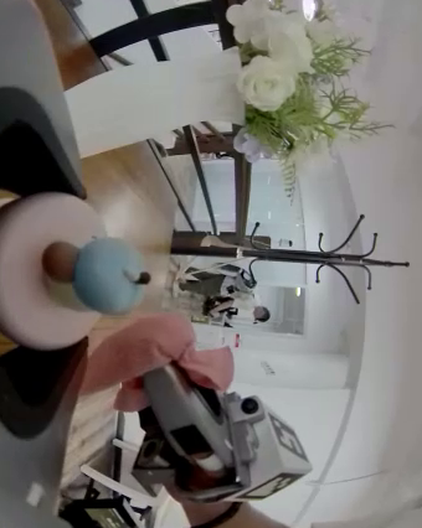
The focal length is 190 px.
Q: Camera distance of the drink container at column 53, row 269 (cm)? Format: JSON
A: {"result_cm": 5}
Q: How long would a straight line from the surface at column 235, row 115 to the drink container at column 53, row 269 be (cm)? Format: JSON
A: {"result_cm": 19}
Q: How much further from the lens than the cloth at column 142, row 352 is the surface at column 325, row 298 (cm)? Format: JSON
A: {"result_cm": 323}
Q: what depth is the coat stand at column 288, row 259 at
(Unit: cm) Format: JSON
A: {"result_cm": 83}
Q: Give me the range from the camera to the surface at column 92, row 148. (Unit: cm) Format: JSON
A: {"result_cm": 17}
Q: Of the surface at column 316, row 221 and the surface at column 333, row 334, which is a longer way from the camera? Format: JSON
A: {"result": "surface at column 316, row 221"}
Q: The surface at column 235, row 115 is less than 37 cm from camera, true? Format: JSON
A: {"result": true}
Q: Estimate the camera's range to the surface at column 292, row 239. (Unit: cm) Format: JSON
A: {"result_cm": 375}
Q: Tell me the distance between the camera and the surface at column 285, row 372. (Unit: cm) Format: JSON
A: {"result_cm": 191}
